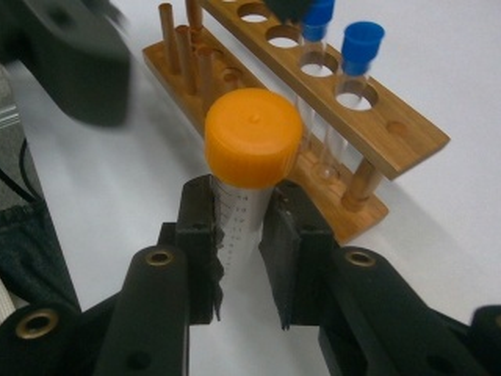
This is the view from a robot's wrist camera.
Quick one: is the blue cap seen at x=364, y=33 under 1.3 inches wide? Yes or no?
=> yes
distance from camera to the orange-capped tube seen at x=254, y=127? Round it.
=> 2 inches
